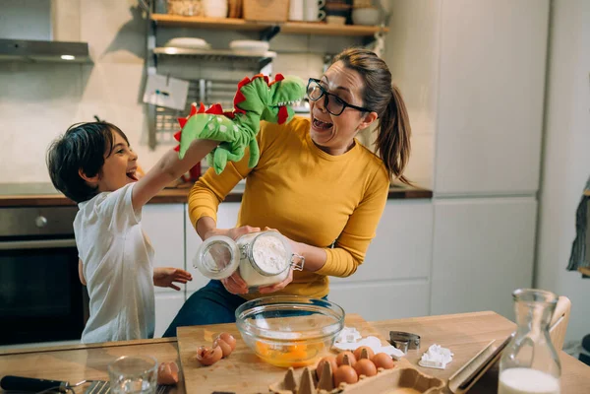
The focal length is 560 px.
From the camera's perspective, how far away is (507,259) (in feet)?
8.87

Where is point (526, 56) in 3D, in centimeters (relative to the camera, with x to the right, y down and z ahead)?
(108, -65, 262)

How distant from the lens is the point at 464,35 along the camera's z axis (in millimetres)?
2535

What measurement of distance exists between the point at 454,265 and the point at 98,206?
186 centimetres

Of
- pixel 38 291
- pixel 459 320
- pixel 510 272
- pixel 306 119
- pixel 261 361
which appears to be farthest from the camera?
pixel 510 272

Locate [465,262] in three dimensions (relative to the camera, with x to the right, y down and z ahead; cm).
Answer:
(81, 31, 266)

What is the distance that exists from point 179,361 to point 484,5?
217 centimetres

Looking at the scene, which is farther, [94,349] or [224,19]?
[224,19]

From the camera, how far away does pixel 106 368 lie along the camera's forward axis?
1023 millimetres

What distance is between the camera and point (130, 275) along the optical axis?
1.32 m

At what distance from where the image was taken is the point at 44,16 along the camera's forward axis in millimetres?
2439

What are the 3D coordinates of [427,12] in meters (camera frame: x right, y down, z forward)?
(0.61, -0.84, 2.57)

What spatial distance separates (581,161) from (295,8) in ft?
4.86

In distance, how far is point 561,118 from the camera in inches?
102

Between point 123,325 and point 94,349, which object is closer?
point 94,349

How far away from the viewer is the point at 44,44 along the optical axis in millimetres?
2344

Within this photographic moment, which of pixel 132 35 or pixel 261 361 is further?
pixel 132 35

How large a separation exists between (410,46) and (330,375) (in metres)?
2.15

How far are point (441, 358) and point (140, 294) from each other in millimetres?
706

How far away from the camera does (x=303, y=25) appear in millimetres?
2686

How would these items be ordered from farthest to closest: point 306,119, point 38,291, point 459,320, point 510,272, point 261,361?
point 510,272 > point 38,291 > point 306,119 > point 459,320 > point 261,361

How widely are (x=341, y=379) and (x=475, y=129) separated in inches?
77.0

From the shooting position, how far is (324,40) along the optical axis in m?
3.02
